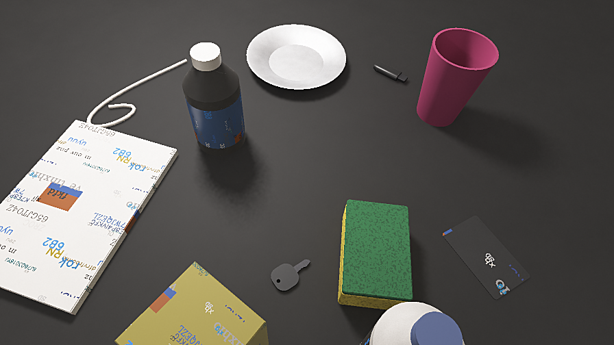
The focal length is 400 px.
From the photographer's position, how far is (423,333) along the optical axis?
25.2 centimetres

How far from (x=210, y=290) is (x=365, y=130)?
0.325 m

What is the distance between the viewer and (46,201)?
1.436 feet

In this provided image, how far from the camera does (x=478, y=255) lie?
43.8 centimetres

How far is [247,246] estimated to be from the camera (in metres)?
0.431

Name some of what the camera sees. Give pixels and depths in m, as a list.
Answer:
- bottle (214, 101): 0.421 m
- key (287, 275): 0.411 m
- book (76, 212): 0.432 m
- sponge (375, 255): 0.391 m

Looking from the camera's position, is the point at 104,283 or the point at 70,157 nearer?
the point at 104,283

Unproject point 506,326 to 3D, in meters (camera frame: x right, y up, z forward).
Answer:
(0.200, -0.154, 0.397)

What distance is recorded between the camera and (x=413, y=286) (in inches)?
16.34

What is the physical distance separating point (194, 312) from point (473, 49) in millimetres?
449

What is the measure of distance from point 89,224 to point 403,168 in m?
0.371

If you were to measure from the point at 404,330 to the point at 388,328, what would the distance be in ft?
0.047

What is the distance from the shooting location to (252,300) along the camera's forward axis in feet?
1.306

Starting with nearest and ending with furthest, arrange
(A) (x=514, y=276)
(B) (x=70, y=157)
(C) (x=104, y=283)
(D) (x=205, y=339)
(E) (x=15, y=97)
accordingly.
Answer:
(D) (x=205, y=339), (C) (x=104, y=283), (A) (x=514, y=276), (B) (x=70, y=157), (E) (x=15, y=97)

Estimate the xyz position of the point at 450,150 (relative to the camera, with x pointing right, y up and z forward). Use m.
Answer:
(0.190, 0.029, 0.523)

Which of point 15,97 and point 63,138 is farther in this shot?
point 15,97

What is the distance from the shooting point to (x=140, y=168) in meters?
0.469

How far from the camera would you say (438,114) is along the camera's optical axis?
0.526 meters
